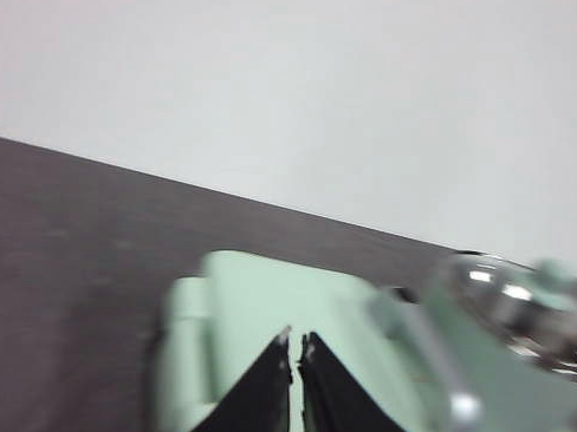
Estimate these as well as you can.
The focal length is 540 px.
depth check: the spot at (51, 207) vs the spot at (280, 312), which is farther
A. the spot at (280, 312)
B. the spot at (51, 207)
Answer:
B
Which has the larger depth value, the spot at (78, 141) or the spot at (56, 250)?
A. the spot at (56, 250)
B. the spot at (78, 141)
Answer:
B
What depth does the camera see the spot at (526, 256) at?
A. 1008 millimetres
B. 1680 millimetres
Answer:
A
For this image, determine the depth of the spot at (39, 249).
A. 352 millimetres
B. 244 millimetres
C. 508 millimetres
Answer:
C
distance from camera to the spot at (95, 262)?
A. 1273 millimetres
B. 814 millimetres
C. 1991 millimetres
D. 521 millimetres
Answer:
D
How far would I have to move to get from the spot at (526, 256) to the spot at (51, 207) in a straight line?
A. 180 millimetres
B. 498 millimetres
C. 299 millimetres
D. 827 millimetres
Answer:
D
